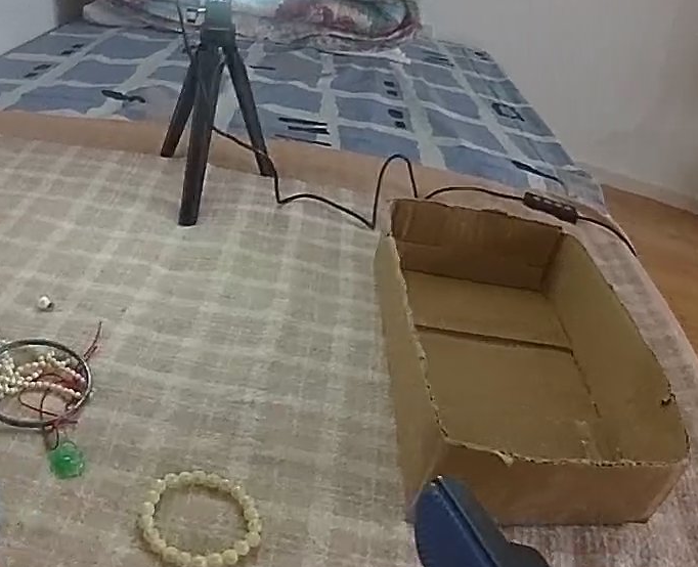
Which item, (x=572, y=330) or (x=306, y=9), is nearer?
(x=572, y=330)

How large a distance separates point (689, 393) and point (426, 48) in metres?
1.239

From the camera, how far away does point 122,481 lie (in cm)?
30.0

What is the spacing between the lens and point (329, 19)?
1.217 m

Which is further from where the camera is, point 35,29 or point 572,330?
point 35,29

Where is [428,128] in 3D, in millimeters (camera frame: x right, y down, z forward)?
(127, -233, 939)

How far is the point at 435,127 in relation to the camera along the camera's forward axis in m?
0.943

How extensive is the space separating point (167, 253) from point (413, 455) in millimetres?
264

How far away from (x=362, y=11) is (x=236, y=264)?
91.2cm

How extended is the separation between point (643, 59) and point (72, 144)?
1.699m

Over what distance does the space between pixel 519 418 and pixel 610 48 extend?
1.645m

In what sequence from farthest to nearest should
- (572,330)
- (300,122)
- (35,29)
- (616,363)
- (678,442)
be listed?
(35,29), (300,122), (572,330), (616,363), (678,442)

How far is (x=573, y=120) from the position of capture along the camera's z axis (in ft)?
5.936

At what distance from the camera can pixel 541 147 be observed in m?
1.005

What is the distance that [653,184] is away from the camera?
6.248 ft

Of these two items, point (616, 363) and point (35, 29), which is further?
point (35, 29)

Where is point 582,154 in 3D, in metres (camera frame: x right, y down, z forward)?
(0.751, -0.398, 1.866)

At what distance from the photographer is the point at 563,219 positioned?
0.713 metres

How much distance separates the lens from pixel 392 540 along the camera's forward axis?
0.310 metres

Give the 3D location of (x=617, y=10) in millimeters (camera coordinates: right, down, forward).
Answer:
(829, -778, 1614)

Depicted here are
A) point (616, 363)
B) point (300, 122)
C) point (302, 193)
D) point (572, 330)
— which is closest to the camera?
point (616, 363)

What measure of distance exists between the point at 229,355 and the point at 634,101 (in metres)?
1.785

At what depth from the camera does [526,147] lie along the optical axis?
982mm
